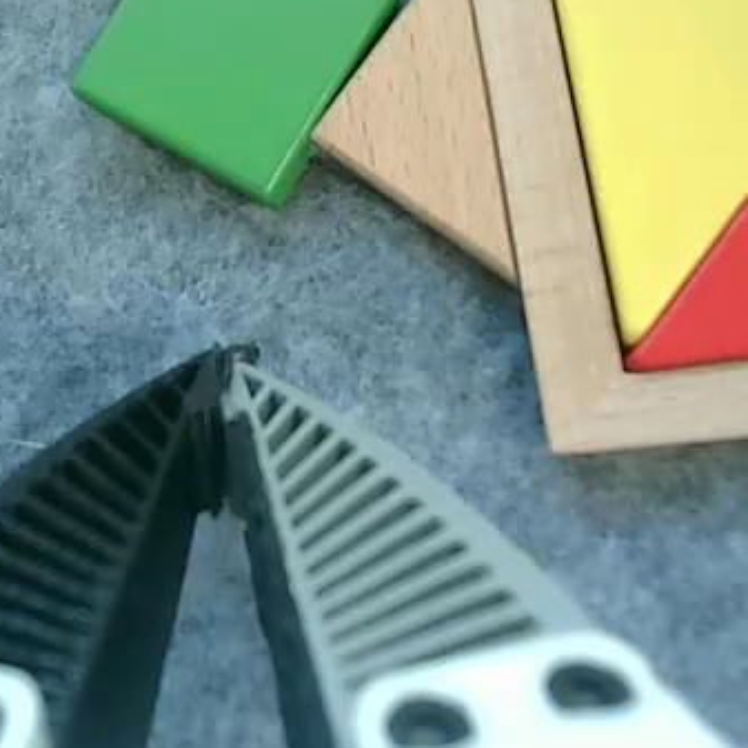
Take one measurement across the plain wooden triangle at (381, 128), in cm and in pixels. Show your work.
Physical size: about 2.4 cm
Endpoints: (313, 140), (486, 110)
Size in the image = sqrt((486 - 313)^2 + (140 - 110)^2) = 176 px
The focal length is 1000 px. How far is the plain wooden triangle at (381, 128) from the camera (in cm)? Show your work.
Depth = focal length * physical size / size in the image = 1000 * 2.4 / 176 = 13.6 cm
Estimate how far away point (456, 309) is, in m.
0.14
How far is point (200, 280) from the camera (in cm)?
15.2
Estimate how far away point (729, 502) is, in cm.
12.8
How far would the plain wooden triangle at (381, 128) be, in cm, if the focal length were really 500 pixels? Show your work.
Depth = focal length * physical size / size in the image = 500 * 2.4 / 176 = 6.8 cm
